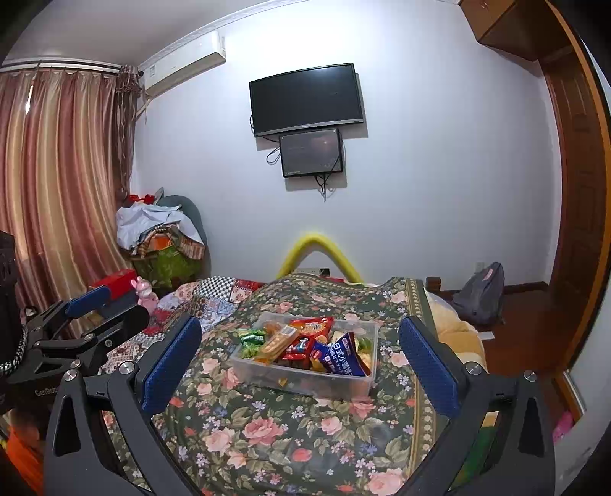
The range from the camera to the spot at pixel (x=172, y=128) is 65.1 inches.
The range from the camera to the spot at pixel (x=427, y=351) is 3.4 inches.
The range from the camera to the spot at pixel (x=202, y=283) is 47.2 inches.
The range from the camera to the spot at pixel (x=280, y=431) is 11.8 inches.
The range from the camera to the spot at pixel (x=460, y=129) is 45.2 inches.
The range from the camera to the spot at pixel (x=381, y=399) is 13.4 inches.
